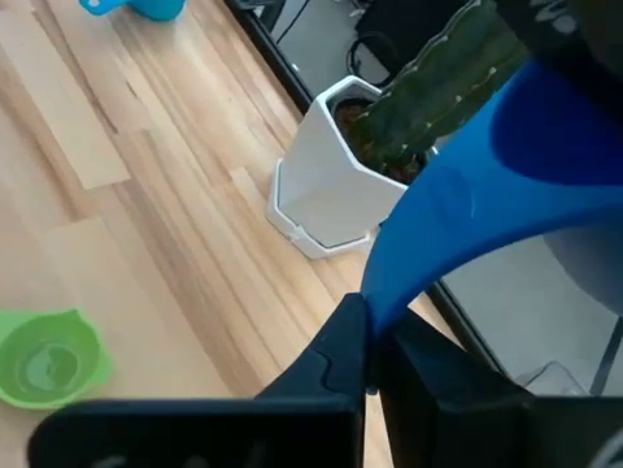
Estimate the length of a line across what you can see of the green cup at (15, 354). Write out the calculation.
Real span ≈ 5.8 cm
Opposite edges: (14, 405), (17, 312)
Span in the image = sqrt((17 - 14)^2 + (405 - 312)^2) = 93 px
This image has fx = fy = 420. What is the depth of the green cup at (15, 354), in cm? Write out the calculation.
Depth = focal length * real span / span in the image = 420 * 5.8 / 93 = 26.2 cm
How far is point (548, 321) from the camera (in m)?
2.241
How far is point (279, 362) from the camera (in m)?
0.382
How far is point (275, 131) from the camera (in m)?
0.526
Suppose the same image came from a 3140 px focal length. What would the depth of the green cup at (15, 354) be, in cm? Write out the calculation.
Depth = focal length * real span / span in the image = 3140 * 5.8 / 93 = 195.8 cm
